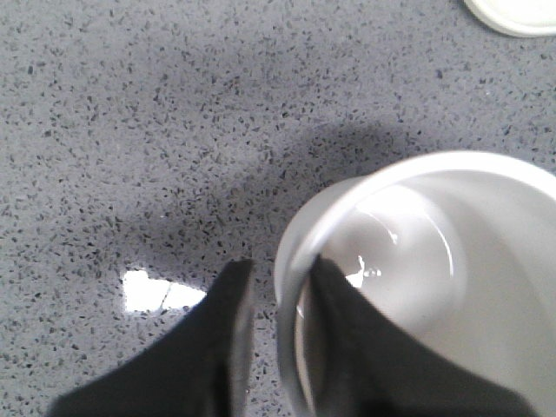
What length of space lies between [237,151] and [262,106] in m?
0.023

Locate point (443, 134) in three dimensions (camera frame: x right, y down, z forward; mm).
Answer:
(75, -25, 194)

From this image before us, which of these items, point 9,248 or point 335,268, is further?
point 9,248

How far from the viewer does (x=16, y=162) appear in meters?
0.182

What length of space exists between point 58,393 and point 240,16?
17.9 centimetres

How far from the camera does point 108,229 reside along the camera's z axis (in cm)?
18.4

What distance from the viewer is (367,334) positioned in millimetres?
77

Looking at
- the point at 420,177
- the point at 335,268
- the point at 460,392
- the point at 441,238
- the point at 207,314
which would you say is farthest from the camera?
the point at 441,238

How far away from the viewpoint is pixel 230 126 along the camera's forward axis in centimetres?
18.7

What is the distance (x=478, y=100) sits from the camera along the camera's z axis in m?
0.195

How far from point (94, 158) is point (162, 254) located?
5.1cm

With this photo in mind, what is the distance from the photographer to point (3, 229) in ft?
0.594

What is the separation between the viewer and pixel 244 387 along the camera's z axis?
0.321 ft

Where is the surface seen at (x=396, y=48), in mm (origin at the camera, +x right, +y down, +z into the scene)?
(53, -63, 193)

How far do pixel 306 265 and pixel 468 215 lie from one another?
3.20 inches

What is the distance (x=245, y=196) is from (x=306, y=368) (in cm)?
9.1

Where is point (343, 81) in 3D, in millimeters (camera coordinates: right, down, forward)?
(29, -48, 191)

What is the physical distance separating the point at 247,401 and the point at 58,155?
5.25 inches

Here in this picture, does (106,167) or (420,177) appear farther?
(106,167)

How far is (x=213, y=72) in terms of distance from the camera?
0.614 feet

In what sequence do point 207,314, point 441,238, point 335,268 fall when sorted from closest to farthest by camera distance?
point 207,314, point 335,268, point 441,238

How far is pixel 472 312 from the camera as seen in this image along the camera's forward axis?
0.165 meters

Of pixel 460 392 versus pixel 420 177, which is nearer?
pixel 460 392
